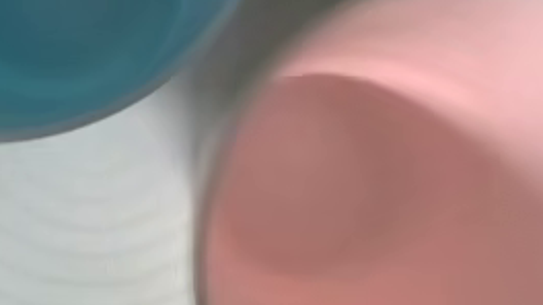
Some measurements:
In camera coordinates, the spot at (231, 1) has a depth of 85 millimetres.
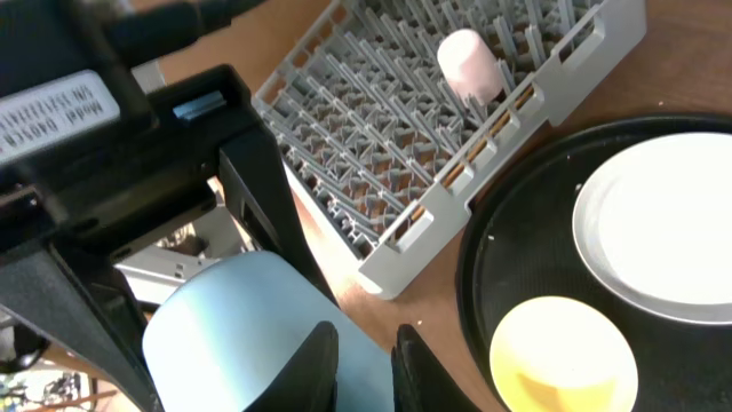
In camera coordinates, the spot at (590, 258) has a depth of 384 millimetres.
